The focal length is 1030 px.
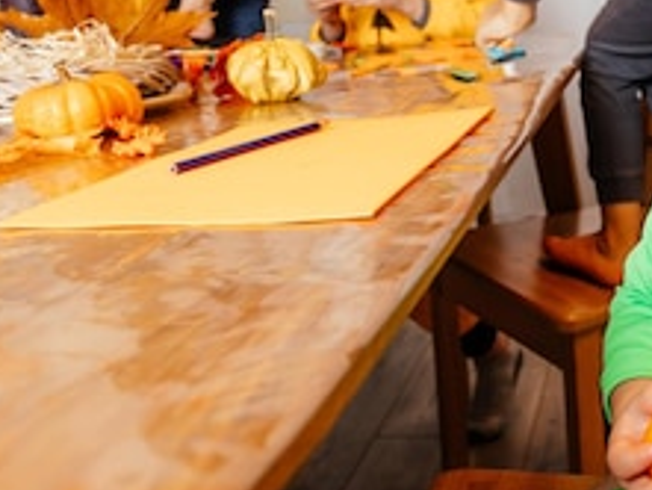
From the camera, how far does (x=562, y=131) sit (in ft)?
6.69

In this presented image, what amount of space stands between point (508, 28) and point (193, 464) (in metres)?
1.25

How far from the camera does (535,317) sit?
4.06 feet

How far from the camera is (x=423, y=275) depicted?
20.2 inches

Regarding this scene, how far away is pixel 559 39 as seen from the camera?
1863 mm

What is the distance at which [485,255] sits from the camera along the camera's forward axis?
4.72 feet

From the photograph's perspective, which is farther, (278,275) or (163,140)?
(163,140)

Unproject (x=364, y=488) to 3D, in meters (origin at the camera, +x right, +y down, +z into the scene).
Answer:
(0.07, 0.40, 1.83)

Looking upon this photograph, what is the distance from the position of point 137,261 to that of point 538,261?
90 cm

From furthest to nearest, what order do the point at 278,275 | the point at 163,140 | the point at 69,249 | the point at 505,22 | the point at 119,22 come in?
the point at 505,22, the point at 119,22, the point at 163,140, the point at 69,249, the point at 278,275

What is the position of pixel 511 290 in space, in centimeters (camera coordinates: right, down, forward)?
(23, 6, 128)

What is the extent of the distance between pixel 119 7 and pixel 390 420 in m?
1.15

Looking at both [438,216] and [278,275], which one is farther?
[438,216]

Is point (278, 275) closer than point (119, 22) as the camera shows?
Yes

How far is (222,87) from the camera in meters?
1.28

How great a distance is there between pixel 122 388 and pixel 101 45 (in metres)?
0.77

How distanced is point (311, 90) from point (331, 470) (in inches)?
34.0

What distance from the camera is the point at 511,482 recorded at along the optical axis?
0.83 metres

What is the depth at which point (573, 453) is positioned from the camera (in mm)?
1254

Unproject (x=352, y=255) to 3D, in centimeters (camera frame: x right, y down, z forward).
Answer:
(2, 0, 55)

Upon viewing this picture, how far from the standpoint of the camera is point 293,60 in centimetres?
120

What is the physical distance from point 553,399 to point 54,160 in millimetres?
1384

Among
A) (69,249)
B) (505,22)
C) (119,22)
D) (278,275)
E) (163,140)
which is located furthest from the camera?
(505,22)
